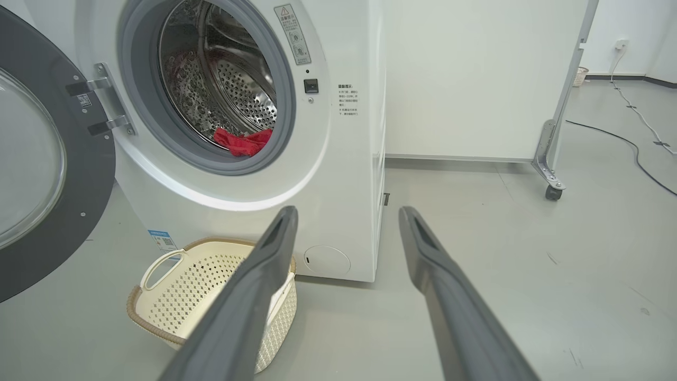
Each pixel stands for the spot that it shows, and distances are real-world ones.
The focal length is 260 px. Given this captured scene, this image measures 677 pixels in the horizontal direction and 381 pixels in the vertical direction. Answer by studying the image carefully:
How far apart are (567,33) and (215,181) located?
1001mm

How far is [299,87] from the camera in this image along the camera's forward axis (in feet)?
1.272

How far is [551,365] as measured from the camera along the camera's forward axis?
43.1cm

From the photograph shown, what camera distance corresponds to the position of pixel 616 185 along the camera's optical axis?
873 mm

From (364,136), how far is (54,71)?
475 mm

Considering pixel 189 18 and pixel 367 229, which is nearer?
pixel 367 229

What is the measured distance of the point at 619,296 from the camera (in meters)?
0.526

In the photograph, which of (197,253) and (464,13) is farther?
(464,13)

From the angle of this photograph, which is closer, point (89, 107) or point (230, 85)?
point (89, 107)

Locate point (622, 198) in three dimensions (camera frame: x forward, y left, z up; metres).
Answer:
(0.811, -0.931, -0.033)

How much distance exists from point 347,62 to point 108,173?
0.453 meters

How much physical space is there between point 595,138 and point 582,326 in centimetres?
117.5

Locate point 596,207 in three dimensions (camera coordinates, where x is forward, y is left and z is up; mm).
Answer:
(784, -808, -60)

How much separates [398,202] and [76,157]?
78.0cm

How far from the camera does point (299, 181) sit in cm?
47.7

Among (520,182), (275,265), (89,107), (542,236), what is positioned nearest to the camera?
(275,265)

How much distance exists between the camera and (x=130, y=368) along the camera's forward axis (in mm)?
470

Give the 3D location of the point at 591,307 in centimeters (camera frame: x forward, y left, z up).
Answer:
(51.2, -52.2, -24.7)

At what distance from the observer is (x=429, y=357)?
1.504 ft

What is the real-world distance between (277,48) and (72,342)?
2.372 ft

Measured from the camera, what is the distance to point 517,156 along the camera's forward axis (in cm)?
92.7

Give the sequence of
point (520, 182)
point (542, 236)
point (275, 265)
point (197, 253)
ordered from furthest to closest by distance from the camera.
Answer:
point (520, 182) > point (542, 236) > point (197, 253) > point (275, 265)

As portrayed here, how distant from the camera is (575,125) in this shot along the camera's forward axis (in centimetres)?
134.7
